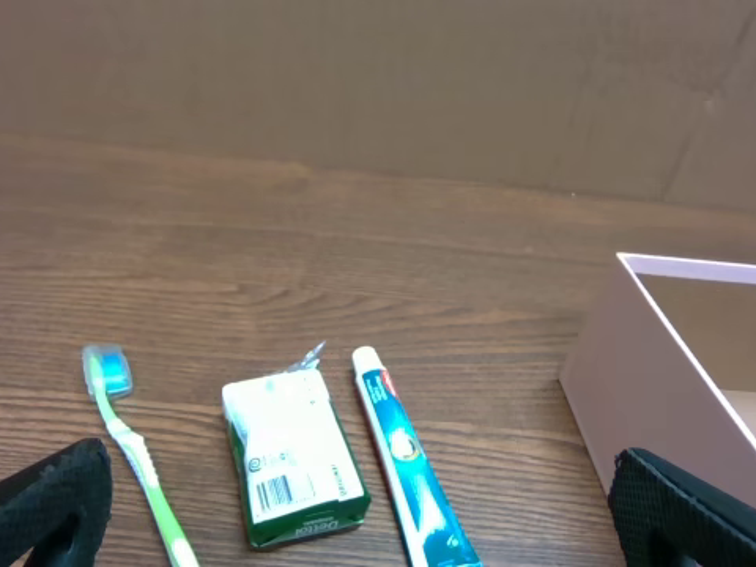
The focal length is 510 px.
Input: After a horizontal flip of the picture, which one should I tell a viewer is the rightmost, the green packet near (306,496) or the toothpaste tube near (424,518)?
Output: the green packet
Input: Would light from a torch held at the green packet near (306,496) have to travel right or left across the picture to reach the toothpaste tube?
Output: right
